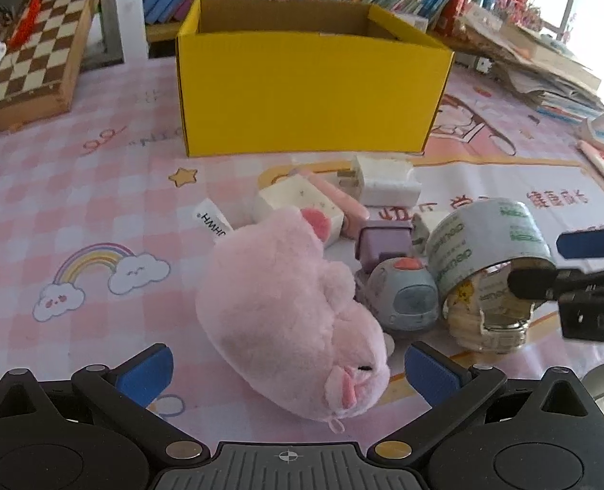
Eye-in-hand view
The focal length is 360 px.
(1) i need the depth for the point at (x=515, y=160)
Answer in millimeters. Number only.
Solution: 391
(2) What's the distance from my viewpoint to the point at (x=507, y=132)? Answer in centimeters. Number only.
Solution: 44.3
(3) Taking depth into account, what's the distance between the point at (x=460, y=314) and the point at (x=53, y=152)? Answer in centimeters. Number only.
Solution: 40.7
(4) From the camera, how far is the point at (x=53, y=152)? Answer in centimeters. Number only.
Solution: 31.2
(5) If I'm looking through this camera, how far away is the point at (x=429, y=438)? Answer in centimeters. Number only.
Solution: 6.2
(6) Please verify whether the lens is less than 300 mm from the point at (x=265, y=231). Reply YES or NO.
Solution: YES.
